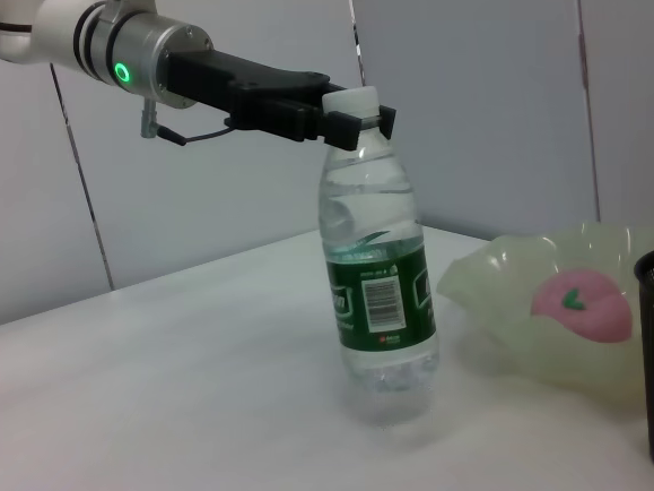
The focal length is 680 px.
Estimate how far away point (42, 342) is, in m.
0.726
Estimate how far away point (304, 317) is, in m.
0.653
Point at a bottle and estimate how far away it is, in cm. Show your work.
Pixel: (376, 289)
Opposite edges: (331, 283), (426, 267)
Size in pixels = √((426 − 331)² + (283 − 267)²) = 96 px
Real size ≈ 5.7 cm
Depth = focal length × real size ÷ size in pixels = 680 × 5.7 ÷ 96 = 40.4 cm
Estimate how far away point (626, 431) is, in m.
0.389
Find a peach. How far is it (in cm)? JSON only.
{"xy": [582, 300], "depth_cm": 46.4}
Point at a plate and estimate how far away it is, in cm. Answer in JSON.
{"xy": [496, 298], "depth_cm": 53.4}
